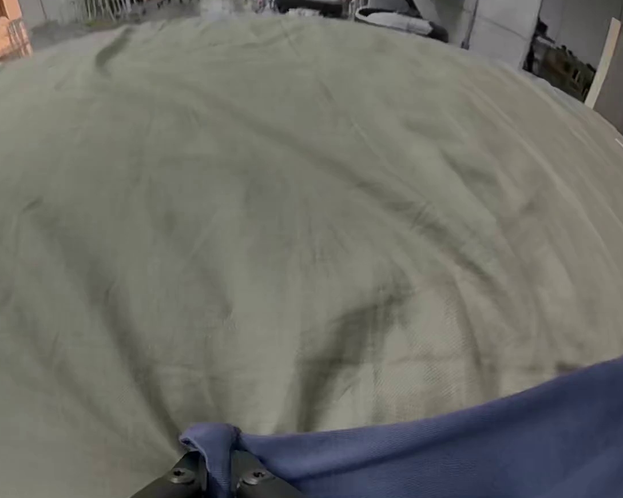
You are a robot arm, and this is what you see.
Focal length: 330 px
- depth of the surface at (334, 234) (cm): 14.5
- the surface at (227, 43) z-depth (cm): 37.1
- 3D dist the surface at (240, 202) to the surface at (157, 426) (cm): 10.4
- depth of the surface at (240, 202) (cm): 15.0
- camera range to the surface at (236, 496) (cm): 7.0
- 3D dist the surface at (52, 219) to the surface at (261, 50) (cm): 32.6
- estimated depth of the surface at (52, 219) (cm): 12.8
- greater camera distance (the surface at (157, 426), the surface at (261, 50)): surface at (261, 50)
